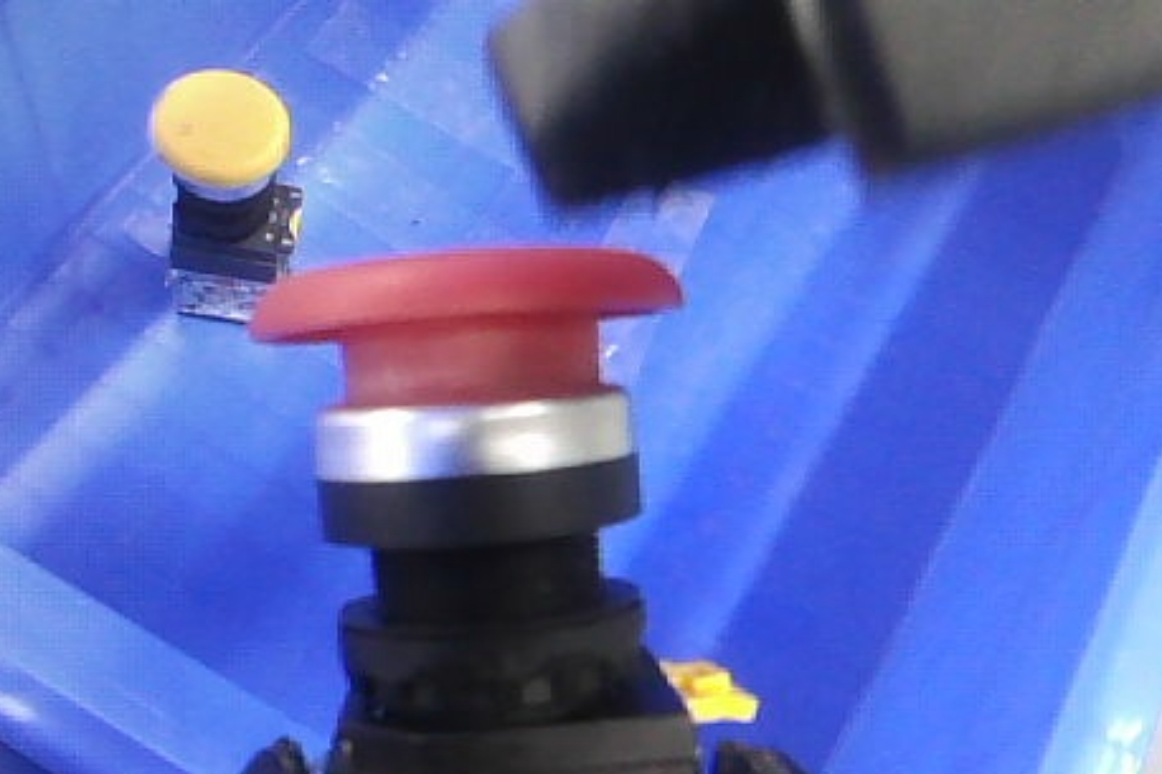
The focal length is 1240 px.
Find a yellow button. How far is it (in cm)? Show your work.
Location: (219, 125)
Edge pixels: (150, 129), (290, 129)
Size in the image = 290 - 150 = 140 px
Physical size: about 3.8 cm
Distance = focal length * physical size / size in the image = 1240 * 3.8 / 140 = 33.7 cm
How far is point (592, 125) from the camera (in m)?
0.136
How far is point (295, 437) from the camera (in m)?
0.398
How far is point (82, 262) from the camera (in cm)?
41.1
